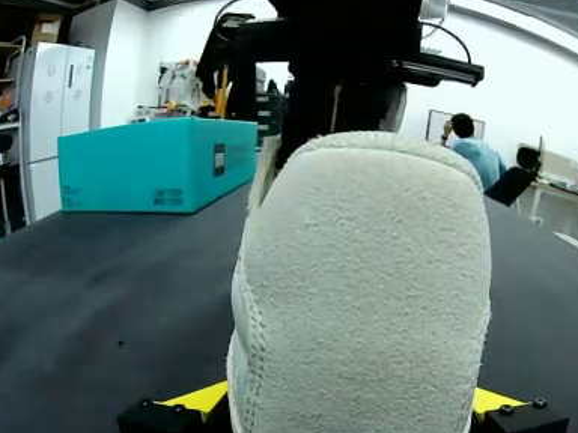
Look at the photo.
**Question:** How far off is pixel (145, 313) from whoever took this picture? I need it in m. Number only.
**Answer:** 0.206

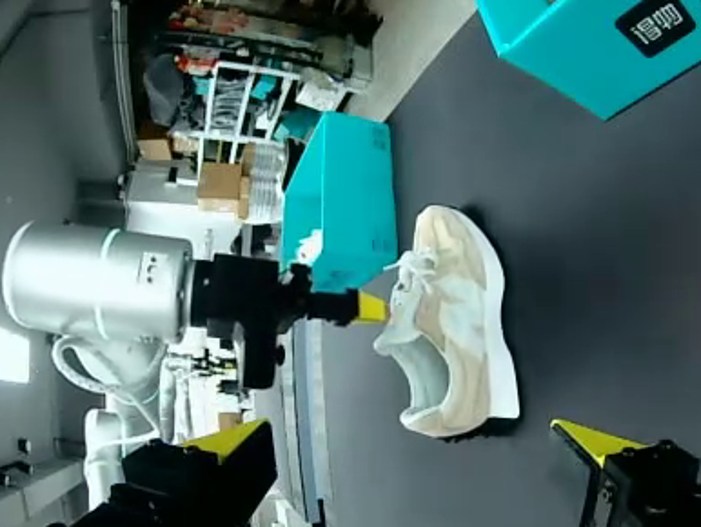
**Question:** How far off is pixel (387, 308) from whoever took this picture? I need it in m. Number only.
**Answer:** 0.394

